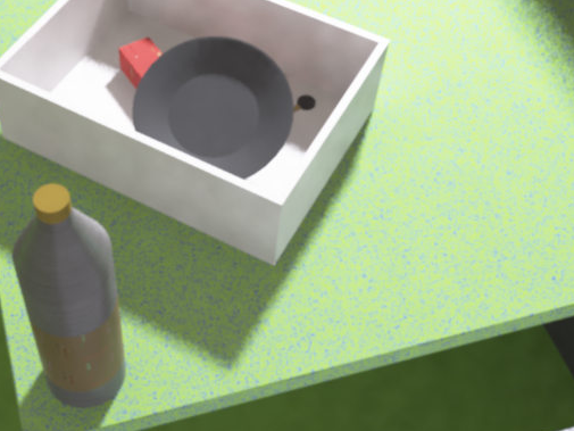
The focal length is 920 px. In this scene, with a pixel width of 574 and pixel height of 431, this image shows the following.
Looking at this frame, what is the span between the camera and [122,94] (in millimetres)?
1243

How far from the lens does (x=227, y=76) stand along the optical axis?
117.1 cm

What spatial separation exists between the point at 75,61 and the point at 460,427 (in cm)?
100.3

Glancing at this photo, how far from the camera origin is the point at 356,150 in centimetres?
122.0

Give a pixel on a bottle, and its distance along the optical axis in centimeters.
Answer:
[71, 300], 79.9 centimeters

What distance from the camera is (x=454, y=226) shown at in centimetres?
115.8

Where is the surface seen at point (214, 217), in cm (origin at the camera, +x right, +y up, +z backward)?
(-8.6, -0.3, -108.7)

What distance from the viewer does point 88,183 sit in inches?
45.35

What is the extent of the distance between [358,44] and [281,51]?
4.83 inches

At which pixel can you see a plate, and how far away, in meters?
(216,104), 1.160 meters

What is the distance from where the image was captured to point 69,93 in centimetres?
123.7

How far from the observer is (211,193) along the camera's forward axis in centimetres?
105.3

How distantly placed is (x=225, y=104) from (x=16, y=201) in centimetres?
28.9

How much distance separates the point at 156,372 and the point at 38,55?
0.446 m

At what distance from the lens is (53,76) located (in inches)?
48.19

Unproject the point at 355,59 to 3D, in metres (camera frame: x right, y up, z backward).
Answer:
(0.088, 0.203, -1.211)
